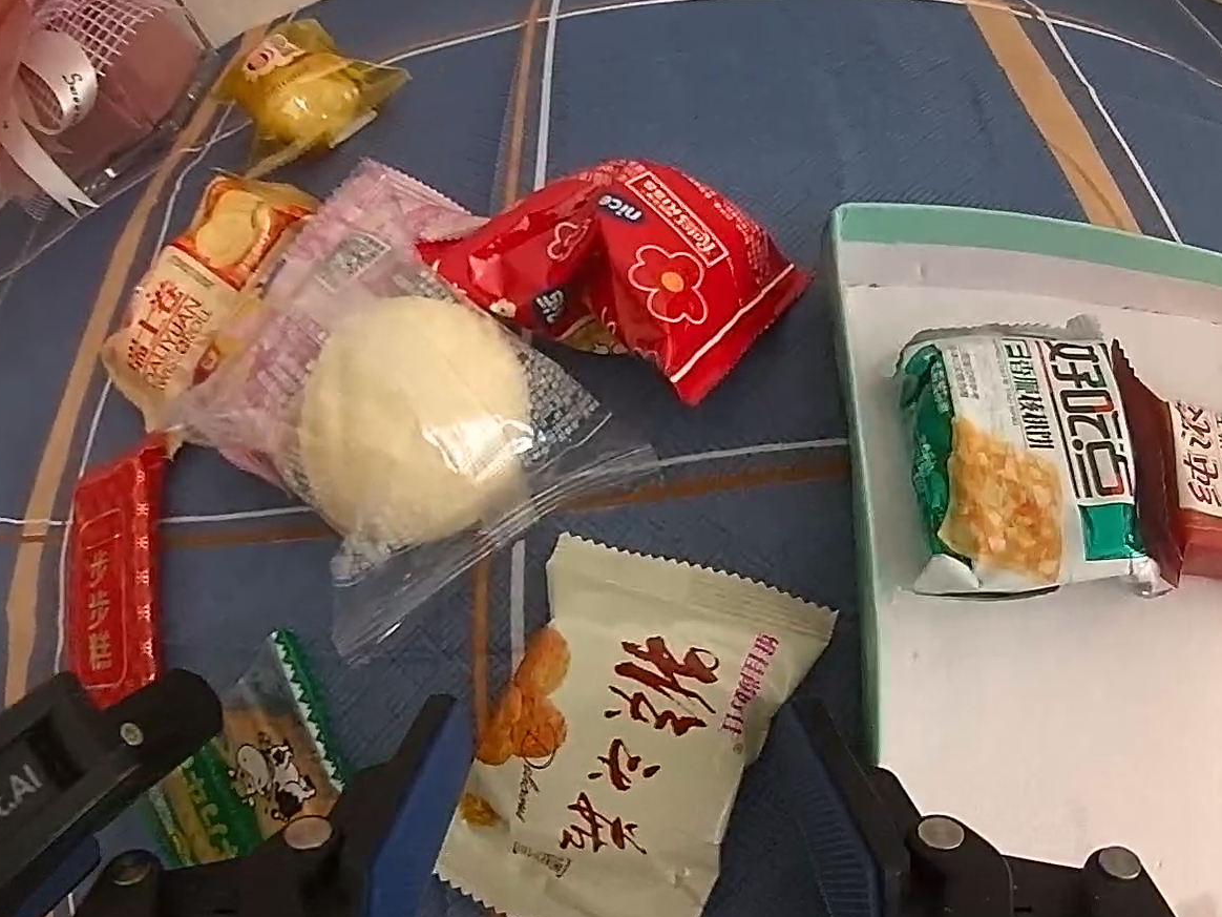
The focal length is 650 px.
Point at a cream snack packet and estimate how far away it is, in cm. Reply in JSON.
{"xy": [626, 727], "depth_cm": 12.4}
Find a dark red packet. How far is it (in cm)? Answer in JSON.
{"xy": [112, 519], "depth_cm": 17.1}
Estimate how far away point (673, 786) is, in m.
0.120
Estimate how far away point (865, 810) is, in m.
0.077
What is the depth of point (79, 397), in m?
0.215
